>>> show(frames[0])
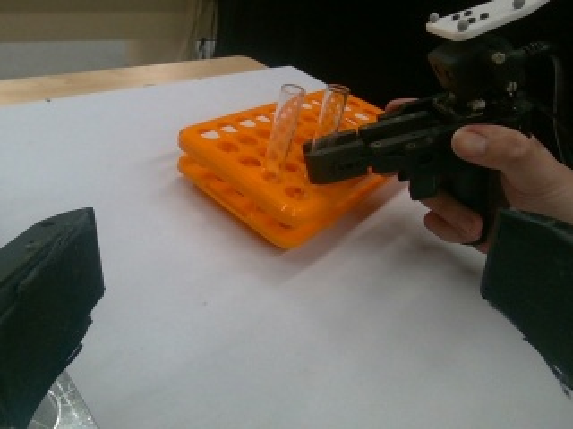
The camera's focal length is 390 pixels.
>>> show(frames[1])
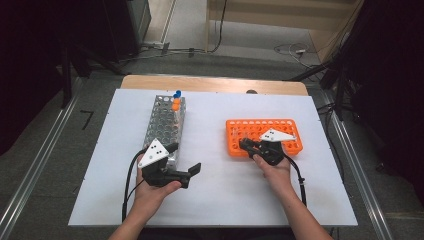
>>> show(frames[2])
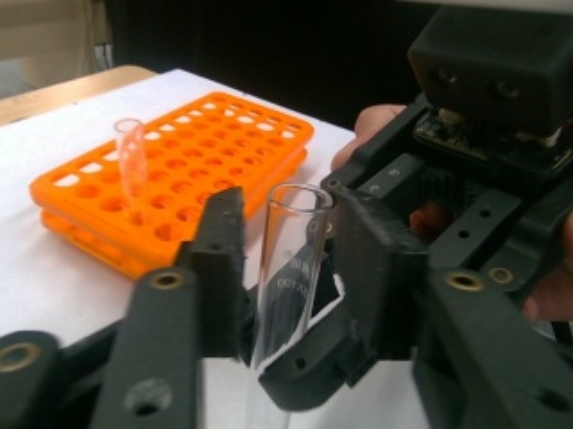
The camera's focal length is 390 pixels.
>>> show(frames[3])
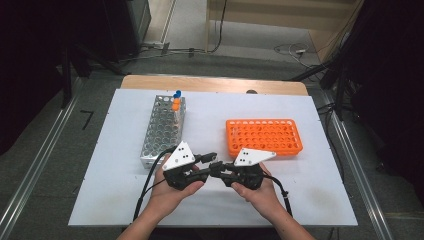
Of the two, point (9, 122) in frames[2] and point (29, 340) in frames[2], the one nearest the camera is point (29, 340) in frames[2].
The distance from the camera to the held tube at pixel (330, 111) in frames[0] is 25.3 cm.
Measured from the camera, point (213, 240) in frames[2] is 8.1 cm away.
